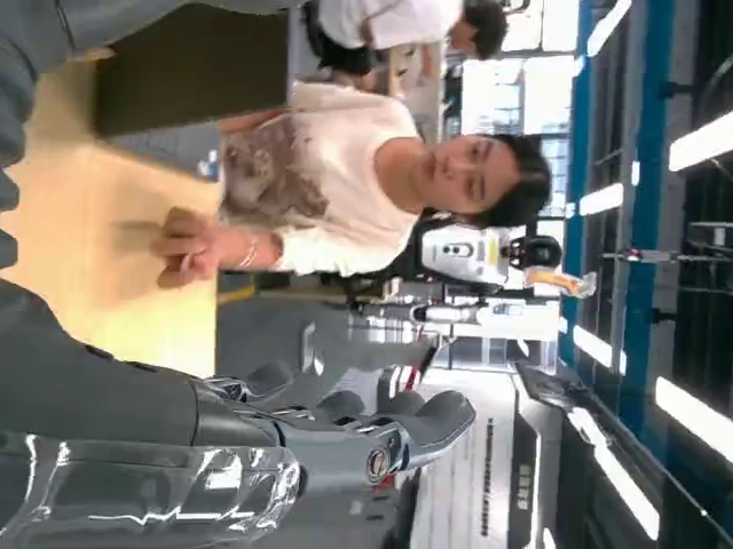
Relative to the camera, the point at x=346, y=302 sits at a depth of 247 centimeters.
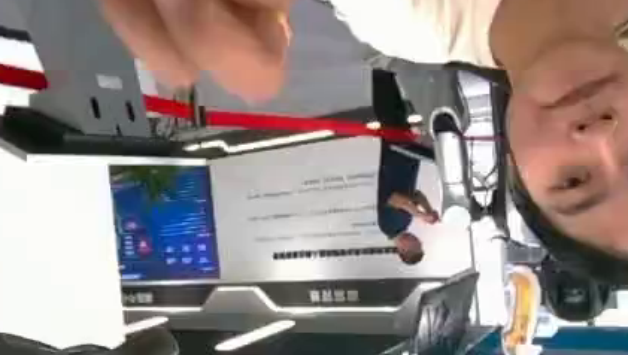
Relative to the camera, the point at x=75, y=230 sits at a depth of 367 centimeters.
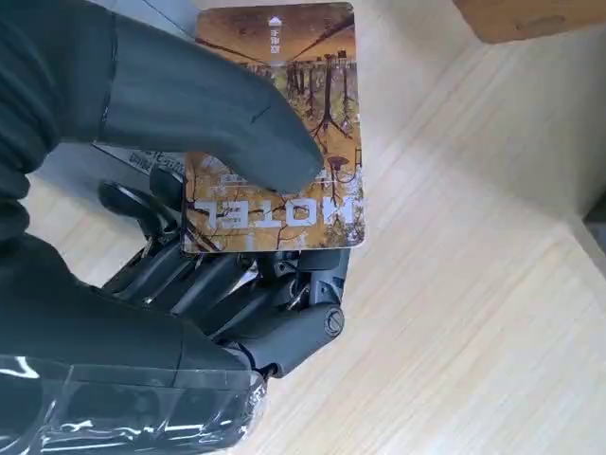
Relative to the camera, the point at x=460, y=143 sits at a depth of 23 centimeters.
